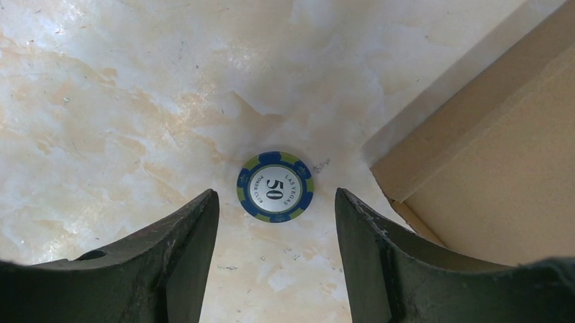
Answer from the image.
- How far in front of the tool tip does the round poker chip sit along the approach axis, ignoring sideways offset in inches? Leave out the unit.
= 0.4
